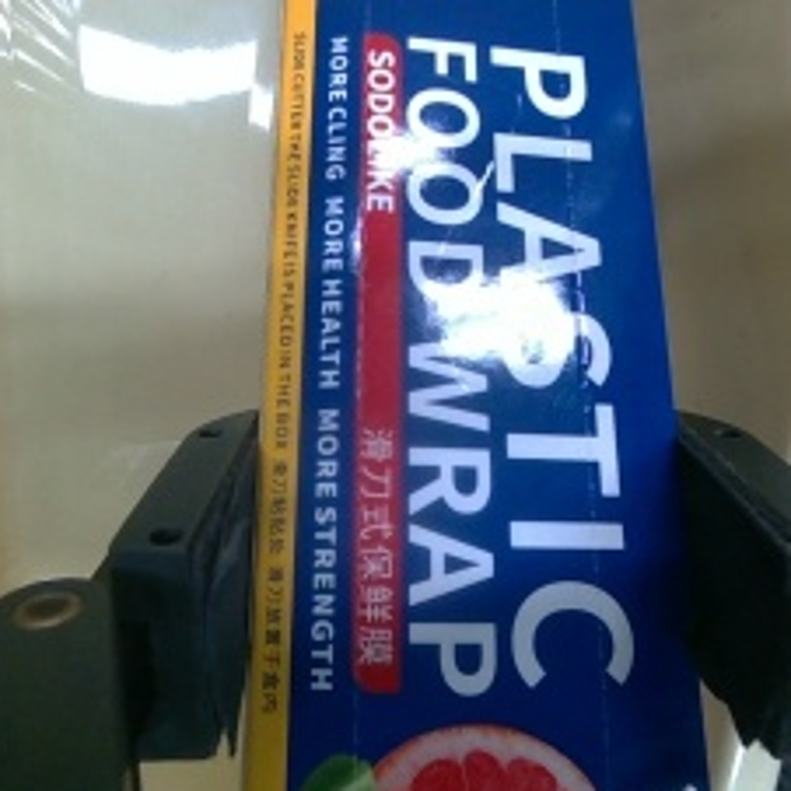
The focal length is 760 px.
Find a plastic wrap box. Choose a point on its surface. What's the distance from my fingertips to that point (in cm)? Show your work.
Where the fingertips would meet: at (454, 463), depth: about 11.2 cm
Plastic wrap box: at (484, 435), depth: about 8.8 cm
Forward = object depth - fingertip depth = 8.8 - 11.2 = -2.4 cm
Right of the fingertips: about 0.1 cm
Down from the fingertips: about -0.5 cm
Distance = sqrt(forward^2 + right^2 + down^2) = sqrt((-2.4)^2 + 0.1^2 + (-0.5)^2) = 2.5 cm
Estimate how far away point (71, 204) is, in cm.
21.1
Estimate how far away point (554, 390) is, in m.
0.089
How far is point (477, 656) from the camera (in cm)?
8.2
